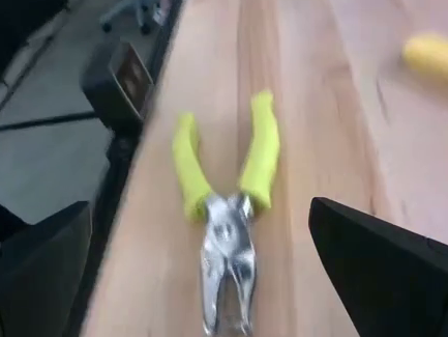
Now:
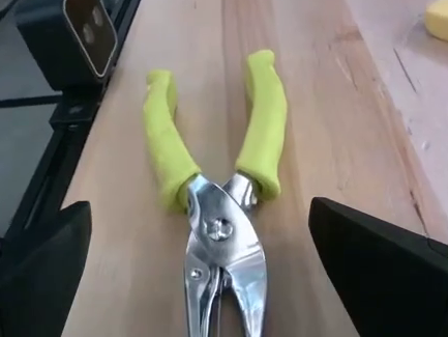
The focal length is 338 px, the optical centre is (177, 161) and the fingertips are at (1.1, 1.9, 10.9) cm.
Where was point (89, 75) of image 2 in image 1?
[133, 119]
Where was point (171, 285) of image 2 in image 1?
[192, 277]
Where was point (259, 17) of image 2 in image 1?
[267, 57]
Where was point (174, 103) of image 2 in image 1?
[195, 136]
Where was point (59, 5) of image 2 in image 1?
[111, 73]
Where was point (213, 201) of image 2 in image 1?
[221, 213]
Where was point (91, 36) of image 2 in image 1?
[132, 87]
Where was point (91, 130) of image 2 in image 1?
[134, 160]
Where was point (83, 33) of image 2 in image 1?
[127, 87]
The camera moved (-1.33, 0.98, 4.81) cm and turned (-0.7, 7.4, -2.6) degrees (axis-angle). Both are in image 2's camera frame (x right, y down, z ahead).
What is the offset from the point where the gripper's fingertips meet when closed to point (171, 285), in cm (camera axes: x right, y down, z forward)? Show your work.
In image 1: (192, 277)
Lens distortion: small
Without the rotation = (192, 277) rotated by (0.7, -7.4, 2.6) degrees = (143, 272)
Shift in x = 143 - 171 = -28 px
Pixels from centre = 143 - 177 = -34 px
Depth = (focal length × move right - pixels from centre × move ahead) / shift = (338 × (-1.33) - (-34) × 4.81) / (-28) = (-449.54 - (-163.54)) / (-28) = -286 / (-28) = 10.2 cm
Right of the camera = (x - centre x) × depth / focal length = (171 - 177) × 10.2 / 338 = -0.2 cm
Down from the camera = (y - centre y) × depth / focal length = (285 - 161) × 10.2 / 338 = 3.7 cm
Offset = (right, down, depth) - fingertips = (-0.2, 3.7, 10.2) - (1.1, 1.9, 10.9) = (-1.3, 1.8, -0.7) cm
Between the fingers? maybe
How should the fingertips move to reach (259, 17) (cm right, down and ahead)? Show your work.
In image 1: (267, 57)
Lens distortion: small
Without the rotation = (267, 57) rotated by (0.7, -7.4, 2.6) degrees = (226, 58)
Shift in y = 58 - 17 = 41 px
Pixels from centre = 58 - 161 = -103 px
Depth = (focal length × move down - pixels from centre × move ahead) / shift = (338 × 0.98 - (-103) × 4.81) / 41 = (331.24 - (-495.43)) / 41 = 826.67 / 41 = 20.2 cm
Right of the camera = (x - centre x) × depth / focal length = (259 - 177) × 20.2 / 338 = 4.9 cm
Down from the camera = (y - centre y) × depth / focal length = (17 - 161) × 20.2 / 338 = -8.6 cm
Offset = (right, down, depth) - fingertips = (4.9, -8.6, 20.2) - (1.1, 1.9, 10.9) = (3.8, -10.5, 9.3) cm
Between the fingers? no
